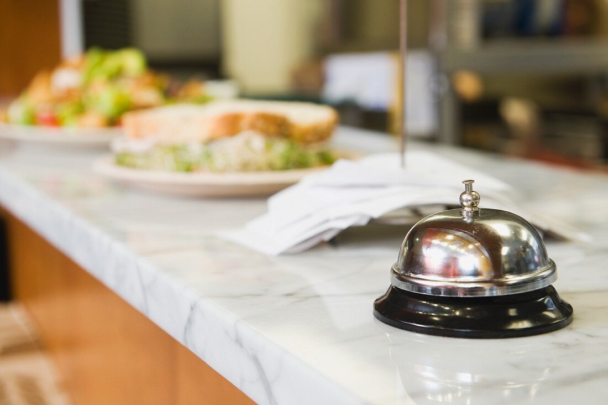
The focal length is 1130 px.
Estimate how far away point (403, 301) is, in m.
0.595
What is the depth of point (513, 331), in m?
0.577
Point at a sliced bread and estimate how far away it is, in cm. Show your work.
Pixel: (232, 121)
Endpoints: (122, 123), (336, 119)
Size in the image = sqrt((336 - 122)^2 + (123 - 119)^2) = 214 px
Real size ≈ 20.0 cm
Depth = focal length * real size / size in the image = 1130 * 20.0 / 214 = 105.6 cm
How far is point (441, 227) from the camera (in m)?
0.591
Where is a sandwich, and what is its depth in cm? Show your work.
Pixel: (227, 138)
Endpoints: (113, 145), (333, 130)
Size in the image = sqrt((333 - 113)^2 + (145 - 130)^2) = 221 px
Real size ≈ 20.1 cm
Depth = focal length * real size / size in the image = 1130 * 20.1 / 221 = 102.8 cm
